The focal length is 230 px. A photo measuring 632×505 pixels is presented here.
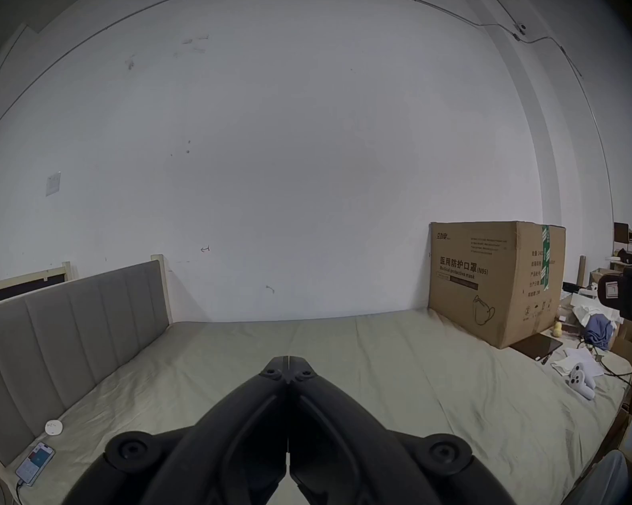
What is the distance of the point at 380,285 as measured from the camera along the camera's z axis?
1.227 m

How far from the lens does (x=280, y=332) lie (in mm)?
992

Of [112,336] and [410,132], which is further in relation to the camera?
[410,132]

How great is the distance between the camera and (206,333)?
3.148 ft

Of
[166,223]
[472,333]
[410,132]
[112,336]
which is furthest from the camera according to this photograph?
[410,132]

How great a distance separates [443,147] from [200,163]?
1.436m

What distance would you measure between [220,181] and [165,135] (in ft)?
1.602

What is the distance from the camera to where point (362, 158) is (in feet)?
3.784

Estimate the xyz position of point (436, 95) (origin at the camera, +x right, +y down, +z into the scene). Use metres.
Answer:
(0.844, -1.056, 1.169)

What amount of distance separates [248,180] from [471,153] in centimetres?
144.7

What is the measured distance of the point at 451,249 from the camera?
1.059 metres

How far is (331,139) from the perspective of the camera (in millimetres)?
1126

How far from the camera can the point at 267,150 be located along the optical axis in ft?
3.583

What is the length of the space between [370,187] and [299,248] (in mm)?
503

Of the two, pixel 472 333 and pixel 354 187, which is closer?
pixel 472 333

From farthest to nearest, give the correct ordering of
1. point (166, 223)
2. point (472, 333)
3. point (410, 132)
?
point (410, 132)
point (166, 223)
point (472, 333)

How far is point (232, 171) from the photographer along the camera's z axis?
1079 millimetres

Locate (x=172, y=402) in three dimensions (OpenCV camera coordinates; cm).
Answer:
(-39.0, 42.2, 45.3)

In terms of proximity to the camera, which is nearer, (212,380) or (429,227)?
(212,380)

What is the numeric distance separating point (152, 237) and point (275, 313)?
2.687 ft

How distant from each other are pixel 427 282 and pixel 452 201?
0.526m

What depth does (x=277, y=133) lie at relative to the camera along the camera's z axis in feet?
3.575

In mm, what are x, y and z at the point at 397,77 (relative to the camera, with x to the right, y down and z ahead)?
(554, -1122, 1132)
